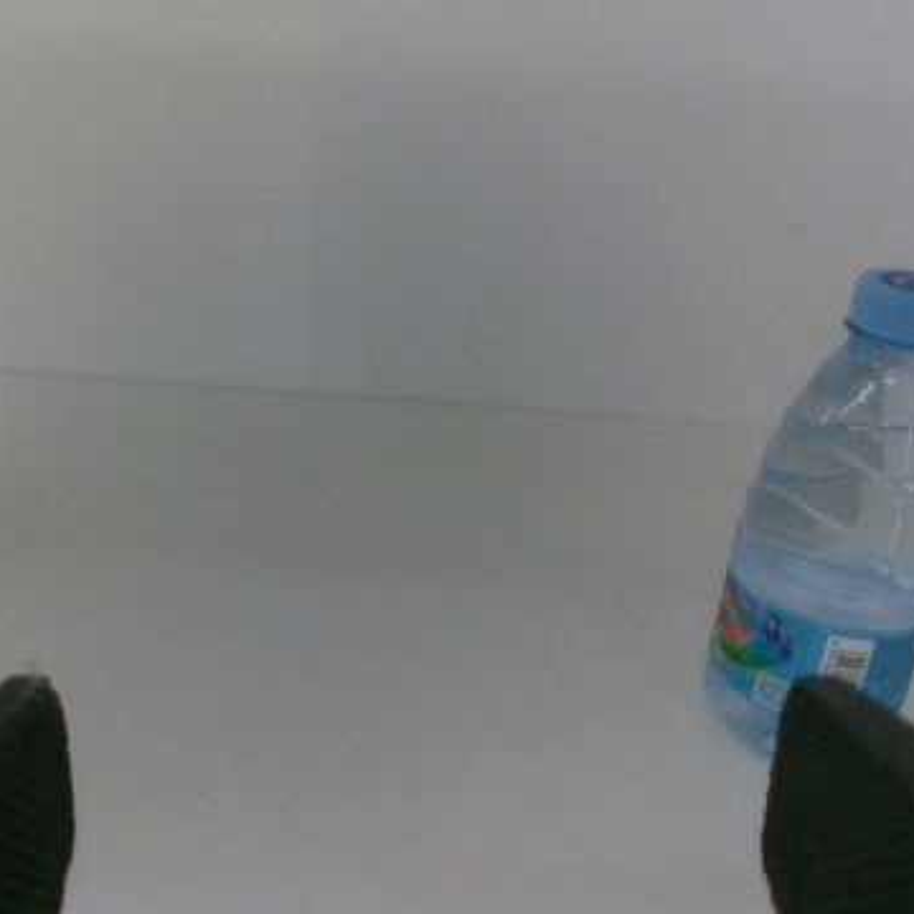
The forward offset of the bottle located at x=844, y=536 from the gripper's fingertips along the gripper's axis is 0.228 m.
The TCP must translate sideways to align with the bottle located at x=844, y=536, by 0.143 m right.
